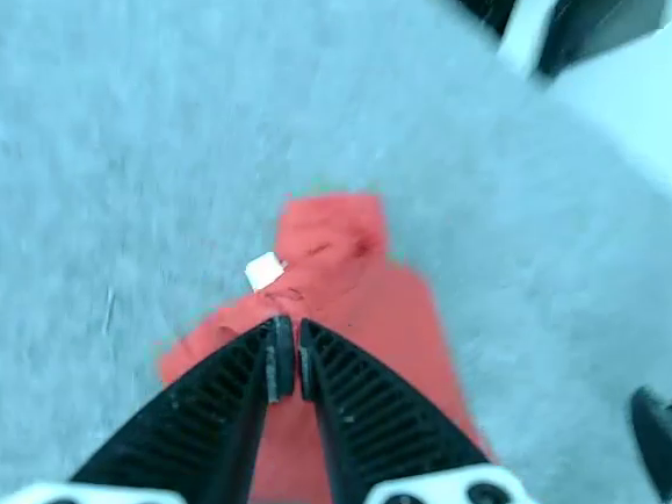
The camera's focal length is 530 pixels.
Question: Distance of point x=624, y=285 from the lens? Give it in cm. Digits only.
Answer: 45.4

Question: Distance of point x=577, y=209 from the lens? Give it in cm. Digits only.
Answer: 44.1

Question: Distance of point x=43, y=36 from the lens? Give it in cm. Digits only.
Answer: 29.5

